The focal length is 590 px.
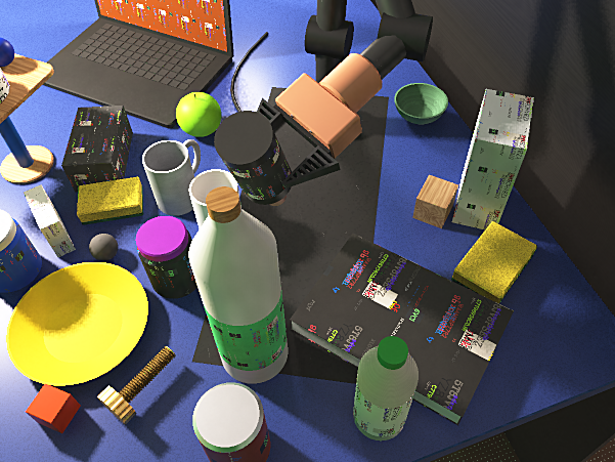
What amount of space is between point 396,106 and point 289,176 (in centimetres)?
37.0

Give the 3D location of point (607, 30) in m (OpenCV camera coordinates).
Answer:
(0.399, -0.267, 0.777)

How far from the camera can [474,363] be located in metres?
0.727

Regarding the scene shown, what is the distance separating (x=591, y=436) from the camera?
3.598ft

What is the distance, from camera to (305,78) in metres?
0.744

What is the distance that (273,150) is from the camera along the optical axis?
0.662m

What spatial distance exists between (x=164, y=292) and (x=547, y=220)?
667 millimetres

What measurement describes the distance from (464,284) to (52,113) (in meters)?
0.778

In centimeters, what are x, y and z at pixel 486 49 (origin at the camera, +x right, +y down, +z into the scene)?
(32.4, -32.8, 105.9)

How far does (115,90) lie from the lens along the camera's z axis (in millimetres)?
1082

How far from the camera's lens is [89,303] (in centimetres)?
82.0

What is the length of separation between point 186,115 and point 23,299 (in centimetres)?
37.9

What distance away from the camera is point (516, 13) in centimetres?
94.9

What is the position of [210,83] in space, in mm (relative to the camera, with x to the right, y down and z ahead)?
(-181, -275, 1096)

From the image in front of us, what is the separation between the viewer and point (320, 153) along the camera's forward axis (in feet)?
2.378

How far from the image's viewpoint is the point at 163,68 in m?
1.118
